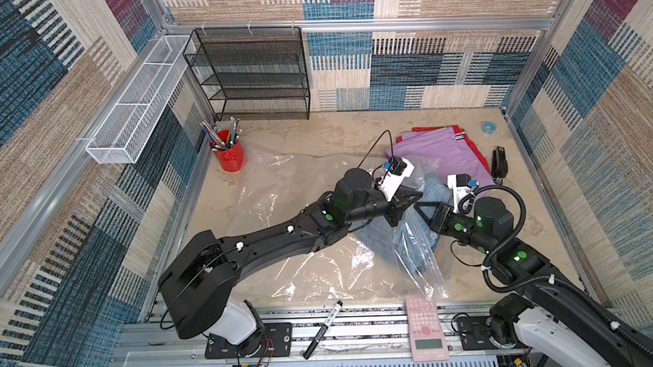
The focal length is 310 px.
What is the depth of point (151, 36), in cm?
90.8
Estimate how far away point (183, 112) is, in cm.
107.2
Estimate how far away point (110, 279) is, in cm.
73.8
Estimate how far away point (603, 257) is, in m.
0.82
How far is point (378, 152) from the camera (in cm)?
110.5
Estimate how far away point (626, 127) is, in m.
0.74
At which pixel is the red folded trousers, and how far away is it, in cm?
(458, 131), 110.5 cm
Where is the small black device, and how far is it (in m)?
(498, 170), 1.001 m
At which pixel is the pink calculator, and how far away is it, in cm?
(428, 339), 74.1 cm
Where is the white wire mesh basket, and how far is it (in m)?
(125, 131), 0.725 m
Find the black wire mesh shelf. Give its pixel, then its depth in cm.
(250, 73), 111.8 cm
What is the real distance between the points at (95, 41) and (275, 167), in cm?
57.0
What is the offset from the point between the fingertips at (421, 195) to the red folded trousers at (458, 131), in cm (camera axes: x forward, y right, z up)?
37.6, 21.8, 16.6
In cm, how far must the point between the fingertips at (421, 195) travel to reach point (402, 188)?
6.3
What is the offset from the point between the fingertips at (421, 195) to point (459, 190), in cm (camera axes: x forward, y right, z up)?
-1.1, 8.5, 1.4
